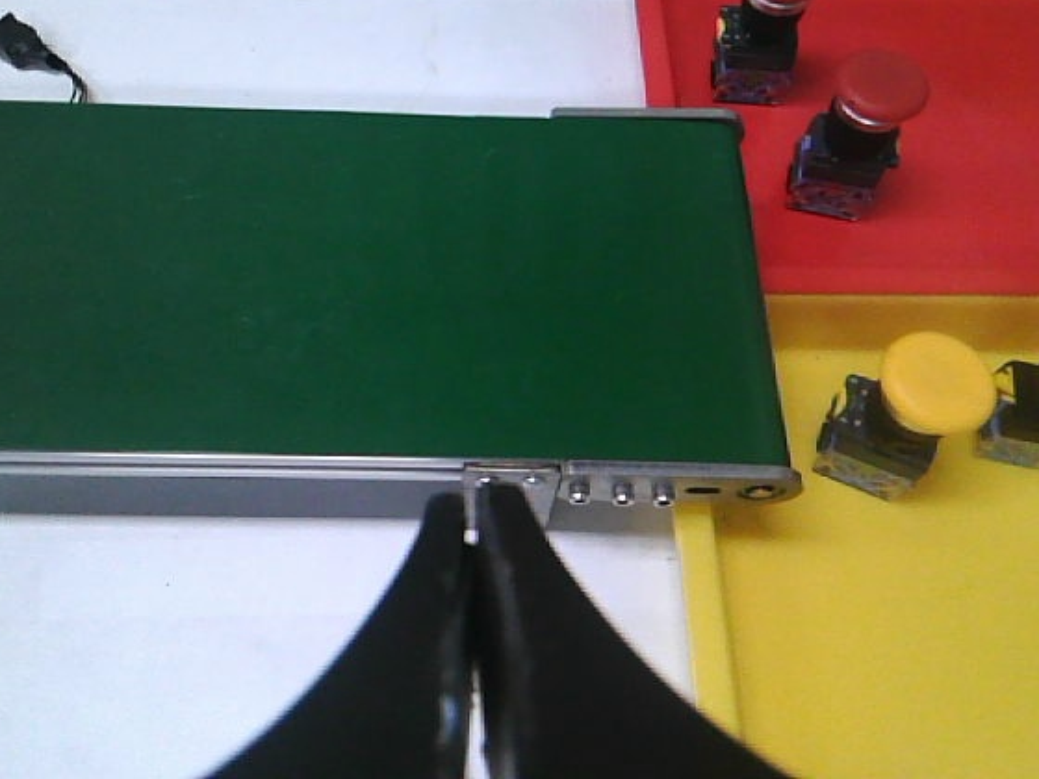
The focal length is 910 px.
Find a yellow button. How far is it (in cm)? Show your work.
Pixel: (939, 388)
Edges: (884, 396), (988, 370)
Size in pixels = sqrt((988 - 884)^2 + (396 - 370)^2) = 107 px
Real size: about 3.6 cm
Distance from the camera = focal length * real size / size in pixels = 910 * 3.6 / 107 = 30.6 cm
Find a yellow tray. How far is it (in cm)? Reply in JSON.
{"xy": [876, 638], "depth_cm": 33.8}
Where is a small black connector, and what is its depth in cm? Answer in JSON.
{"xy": [12, 38], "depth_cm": 46.7}
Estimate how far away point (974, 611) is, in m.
0.34
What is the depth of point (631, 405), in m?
0.31
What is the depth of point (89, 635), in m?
0.34
